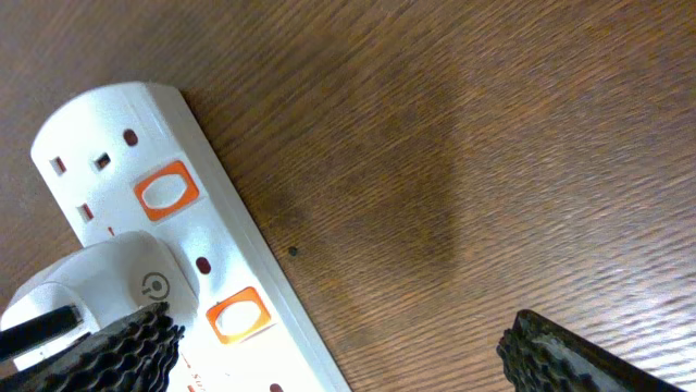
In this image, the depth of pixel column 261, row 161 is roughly 14.6 cm.
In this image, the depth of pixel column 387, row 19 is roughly 12.3 cm.
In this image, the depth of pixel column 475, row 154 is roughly 12.1 cm.
